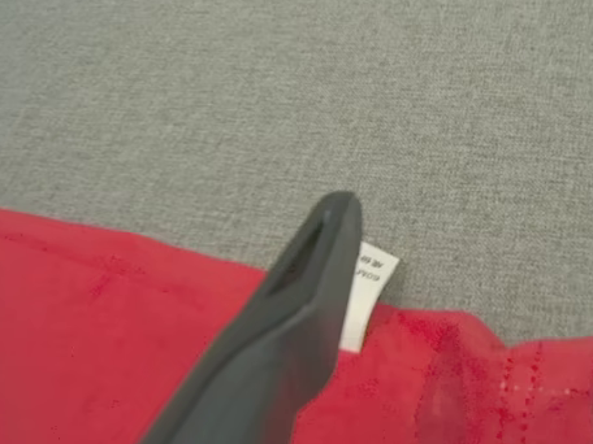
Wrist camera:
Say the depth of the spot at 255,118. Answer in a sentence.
From the lens, the spot at 255,118 is about 21.8 centimetres away.
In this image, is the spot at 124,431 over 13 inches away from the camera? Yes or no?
No
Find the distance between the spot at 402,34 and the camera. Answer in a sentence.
The estimated depth of the spot at 402,34 from the camera is 21.6 centimetres.
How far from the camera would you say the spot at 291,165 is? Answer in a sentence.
The spot at 291,165 has a depth from the camera of 20.1 centimetres.
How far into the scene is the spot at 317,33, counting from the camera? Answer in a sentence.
The distance between the lens and the spot at 317,33 is 23.1 centimetres.
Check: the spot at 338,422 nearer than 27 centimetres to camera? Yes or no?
Yes
